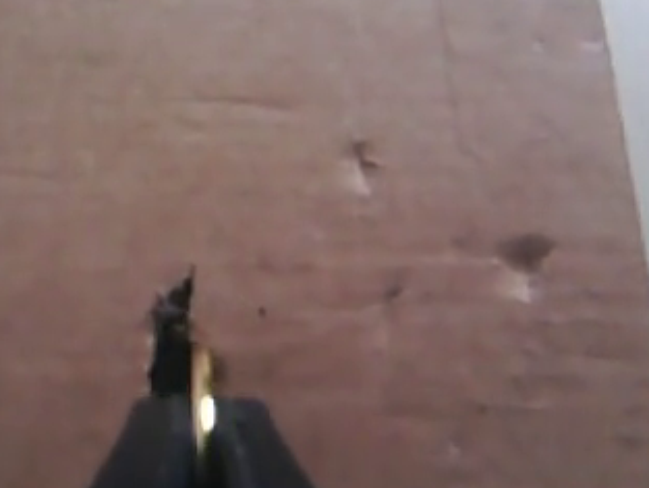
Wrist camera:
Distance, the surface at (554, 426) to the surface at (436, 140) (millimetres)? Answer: 44
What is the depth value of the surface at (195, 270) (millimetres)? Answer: 145
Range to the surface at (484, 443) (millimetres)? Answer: 137
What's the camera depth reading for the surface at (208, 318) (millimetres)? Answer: 142
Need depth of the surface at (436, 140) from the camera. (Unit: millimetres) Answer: 154
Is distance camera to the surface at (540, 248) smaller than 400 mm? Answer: Yes.
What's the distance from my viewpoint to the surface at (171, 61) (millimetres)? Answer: 159
